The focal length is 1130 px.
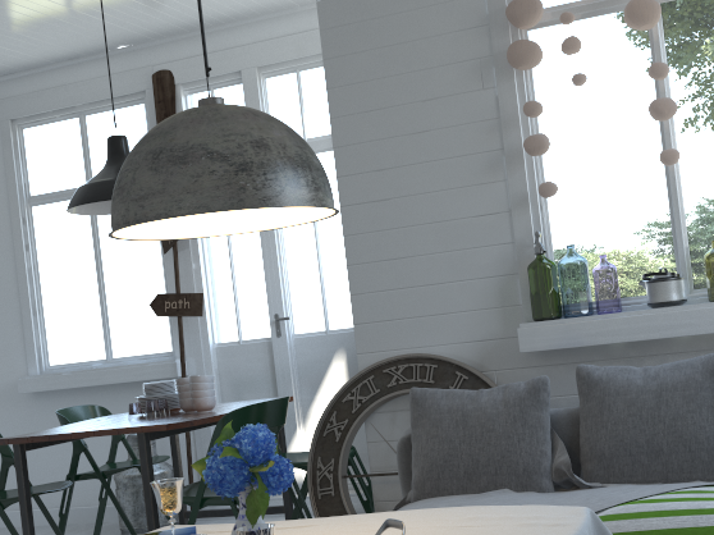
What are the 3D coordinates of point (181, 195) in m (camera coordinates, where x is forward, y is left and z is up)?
(2.69, 0.42, 0.17)

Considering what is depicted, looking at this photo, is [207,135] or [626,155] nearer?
[207,135]

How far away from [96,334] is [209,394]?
3.02 meters

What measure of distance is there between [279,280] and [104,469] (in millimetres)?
1895

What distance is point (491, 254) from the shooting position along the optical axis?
540 cm

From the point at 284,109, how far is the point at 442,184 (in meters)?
3.22

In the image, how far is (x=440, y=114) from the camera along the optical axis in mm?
5503

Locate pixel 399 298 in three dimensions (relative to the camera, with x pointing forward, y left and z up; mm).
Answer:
(5568, -211, -155)

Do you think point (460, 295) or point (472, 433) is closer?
point (472, 433)

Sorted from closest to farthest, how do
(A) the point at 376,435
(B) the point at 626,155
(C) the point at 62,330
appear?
1. (B) the point at 626,155
2. (A) the point at 376,435
3. (C) the point at 62,330

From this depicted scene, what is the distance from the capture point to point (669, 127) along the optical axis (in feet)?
16.9

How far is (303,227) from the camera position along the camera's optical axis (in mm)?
8408

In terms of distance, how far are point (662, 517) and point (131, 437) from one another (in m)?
5.11

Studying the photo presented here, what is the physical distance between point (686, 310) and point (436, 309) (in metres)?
1.19

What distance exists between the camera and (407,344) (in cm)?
555

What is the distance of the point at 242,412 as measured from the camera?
5.30m

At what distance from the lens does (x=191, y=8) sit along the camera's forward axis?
8099 mm

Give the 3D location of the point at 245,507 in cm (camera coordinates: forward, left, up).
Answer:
(286, 28, -61)

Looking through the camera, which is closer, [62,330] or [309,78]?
[309,78]

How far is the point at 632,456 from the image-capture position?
4.55m

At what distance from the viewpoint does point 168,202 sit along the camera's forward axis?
270cm

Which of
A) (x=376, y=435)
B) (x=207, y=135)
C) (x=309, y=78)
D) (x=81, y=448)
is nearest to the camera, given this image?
(x=207, y=135)

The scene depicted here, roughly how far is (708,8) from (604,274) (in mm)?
9464
